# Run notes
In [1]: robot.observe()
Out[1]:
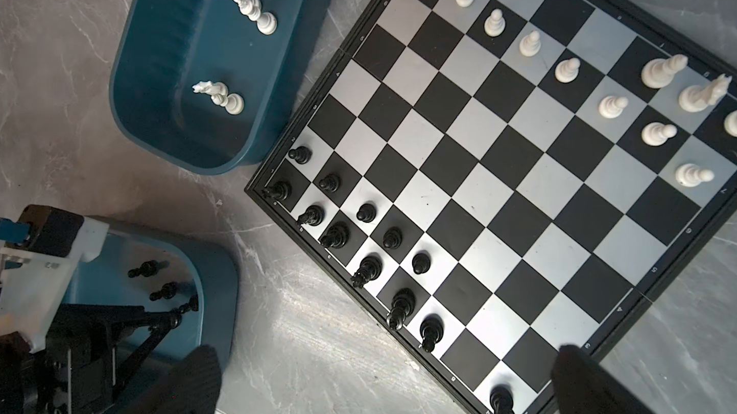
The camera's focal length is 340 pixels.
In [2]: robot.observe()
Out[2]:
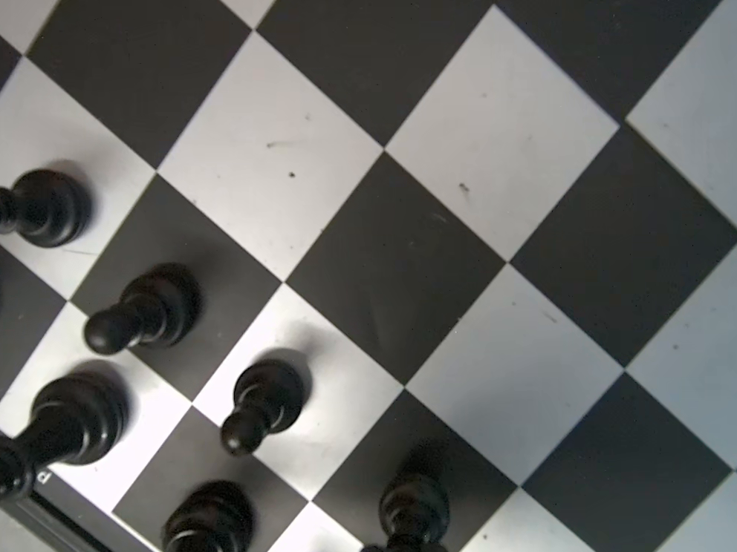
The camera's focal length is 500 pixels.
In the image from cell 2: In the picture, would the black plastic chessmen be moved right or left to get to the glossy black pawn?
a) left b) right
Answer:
b
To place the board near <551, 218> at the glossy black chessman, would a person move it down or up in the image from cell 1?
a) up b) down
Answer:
b
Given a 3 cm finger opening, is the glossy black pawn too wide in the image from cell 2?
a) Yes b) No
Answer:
b
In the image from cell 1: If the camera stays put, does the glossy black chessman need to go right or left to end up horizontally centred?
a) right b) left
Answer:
b
